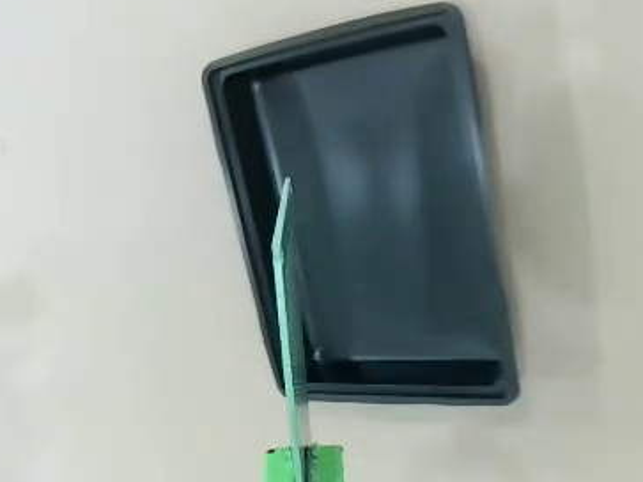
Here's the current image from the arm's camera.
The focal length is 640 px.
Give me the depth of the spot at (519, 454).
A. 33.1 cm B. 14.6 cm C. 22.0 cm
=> A. 33.1 cm
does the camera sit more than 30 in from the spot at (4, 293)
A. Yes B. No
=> B. No
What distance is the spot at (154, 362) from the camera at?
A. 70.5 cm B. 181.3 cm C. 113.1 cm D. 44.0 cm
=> D. 44.0 cm
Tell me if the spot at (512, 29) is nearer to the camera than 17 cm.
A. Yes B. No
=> B. No
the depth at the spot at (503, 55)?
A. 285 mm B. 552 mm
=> A. 285 mm
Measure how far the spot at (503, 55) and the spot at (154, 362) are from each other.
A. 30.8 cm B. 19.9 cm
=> A. 30.8 cm
